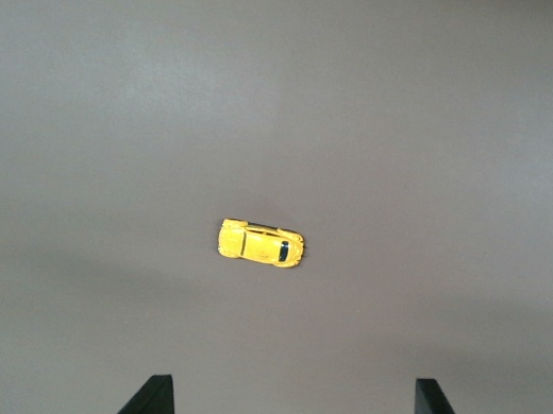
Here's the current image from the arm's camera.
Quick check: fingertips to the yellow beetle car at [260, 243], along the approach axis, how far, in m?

0.333 m

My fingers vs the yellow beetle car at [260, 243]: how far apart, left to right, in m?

Left by 0.064 m

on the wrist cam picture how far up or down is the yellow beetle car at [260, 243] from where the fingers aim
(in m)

Up by 0.014 m

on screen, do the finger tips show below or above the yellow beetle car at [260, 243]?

Below

